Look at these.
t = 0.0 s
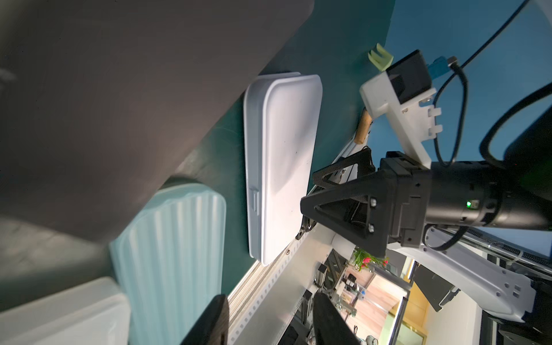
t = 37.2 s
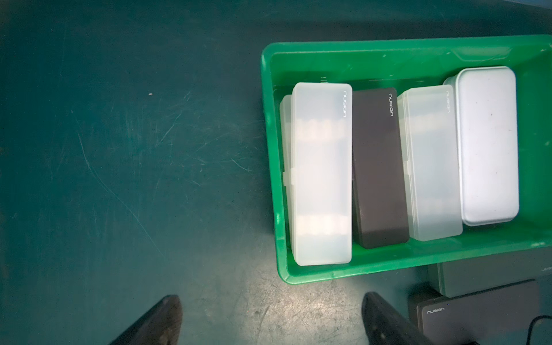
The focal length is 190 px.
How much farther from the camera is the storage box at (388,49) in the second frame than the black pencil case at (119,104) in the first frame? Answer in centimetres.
14.3 cm
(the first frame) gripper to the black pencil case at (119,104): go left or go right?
left
